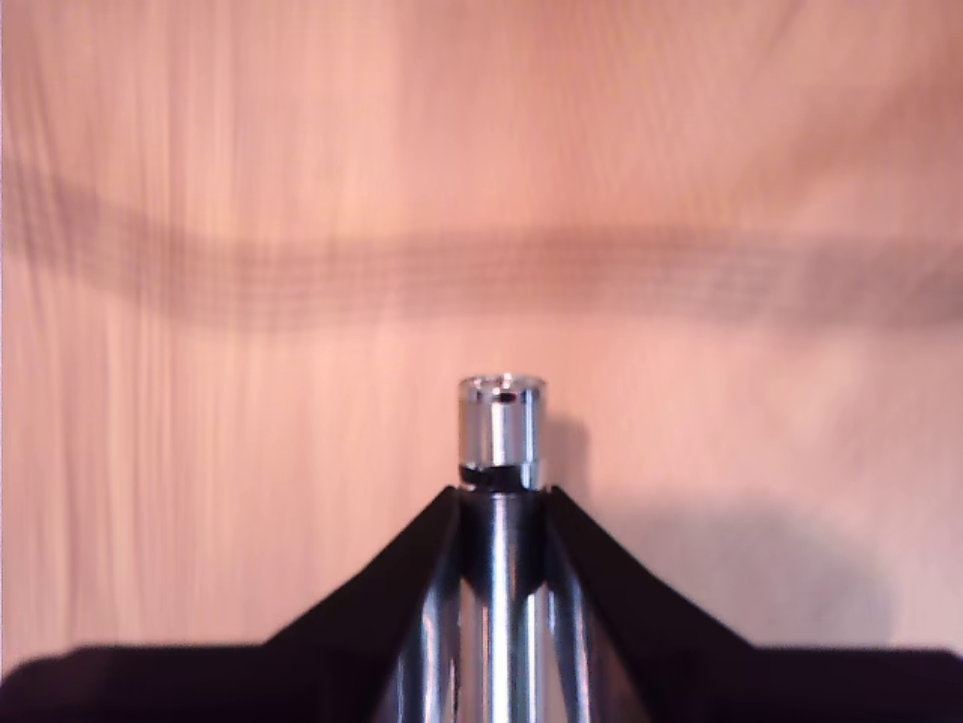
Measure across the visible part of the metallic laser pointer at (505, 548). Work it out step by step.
Actual size: about 1.3 cm
Opposite edges: (463, 549), (542, 548)
Size in the image = sqrt((542 - 463)^2 + (549 - 548)^2) = 79 px
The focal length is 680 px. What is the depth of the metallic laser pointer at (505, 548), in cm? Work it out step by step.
Distance = focal length * actual size / size in the image = 680 * 1.3 / 79 = 11.2 cm
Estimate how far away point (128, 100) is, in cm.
17.2
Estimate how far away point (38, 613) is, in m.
0.174
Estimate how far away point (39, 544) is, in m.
0.174
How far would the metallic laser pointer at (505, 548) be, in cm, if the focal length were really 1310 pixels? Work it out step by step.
Distance = focal length * actual size / size in the image = 1310 * 1.3 / 79 = 21.6 cm
